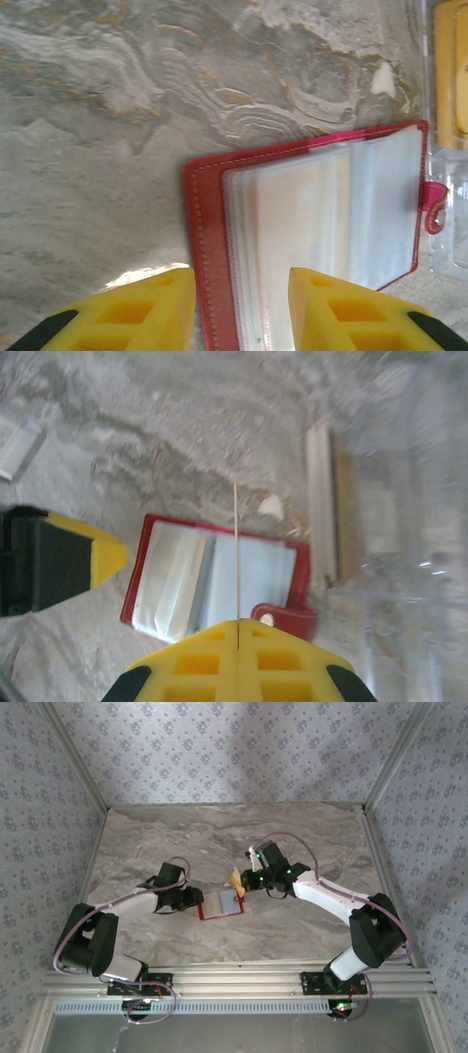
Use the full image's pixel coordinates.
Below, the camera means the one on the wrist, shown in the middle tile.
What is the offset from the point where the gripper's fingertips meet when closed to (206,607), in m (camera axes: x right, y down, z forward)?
(-0.024, 0.028, 0.133)

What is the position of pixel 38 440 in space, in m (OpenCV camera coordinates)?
(-0.134, -0.059, 0.193)

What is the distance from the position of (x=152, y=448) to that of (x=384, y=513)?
0.219m

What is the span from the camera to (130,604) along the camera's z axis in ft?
0.873

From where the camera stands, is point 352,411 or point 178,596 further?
point 178,596

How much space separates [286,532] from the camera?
0.212m

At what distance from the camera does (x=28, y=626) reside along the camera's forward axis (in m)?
0.335

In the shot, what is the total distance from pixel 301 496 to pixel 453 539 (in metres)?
0.097

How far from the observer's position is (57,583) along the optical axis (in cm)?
18.7

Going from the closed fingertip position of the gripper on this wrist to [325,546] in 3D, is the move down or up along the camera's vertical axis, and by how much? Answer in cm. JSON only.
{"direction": "up", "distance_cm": 2.5}

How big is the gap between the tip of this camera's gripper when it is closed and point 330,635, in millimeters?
120

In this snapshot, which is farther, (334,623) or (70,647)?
(70,647)

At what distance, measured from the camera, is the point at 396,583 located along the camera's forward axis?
0.177 metres

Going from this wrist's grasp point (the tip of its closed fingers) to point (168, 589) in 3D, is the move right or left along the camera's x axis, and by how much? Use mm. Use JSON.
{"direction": "left", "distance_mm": 56}

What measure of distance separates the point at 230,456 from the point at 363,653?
177mm

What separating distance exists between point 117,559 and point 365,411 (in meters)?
0.213

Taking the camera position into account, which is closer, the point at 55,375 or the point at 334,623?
the point at 334,623

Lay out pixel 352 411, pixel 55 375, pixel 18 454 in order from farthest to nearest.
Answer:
pixel 55 375, pixel 352 411, pixel 18 454

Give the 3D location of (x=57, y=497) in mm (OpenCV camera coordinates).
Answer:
(-217, -36, 346)

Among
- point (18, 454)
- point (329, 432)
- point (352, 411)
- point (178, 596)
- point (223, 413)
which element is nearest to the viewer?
point (329, 432)

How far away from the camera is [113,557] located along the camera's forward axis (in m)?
0.216

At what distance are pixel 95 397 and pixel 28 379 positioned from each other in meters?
0.169

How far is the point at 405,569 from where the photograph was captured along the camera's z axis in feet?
0.576

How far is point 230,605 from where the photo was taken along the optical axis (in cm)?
21.6

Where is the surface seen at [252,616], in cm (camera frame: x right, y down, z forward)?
(1.2, 6.0, 19.0)

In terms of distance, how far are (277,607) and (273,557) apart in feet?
0.124

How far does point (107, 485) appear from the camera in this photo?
30.8 centimetres
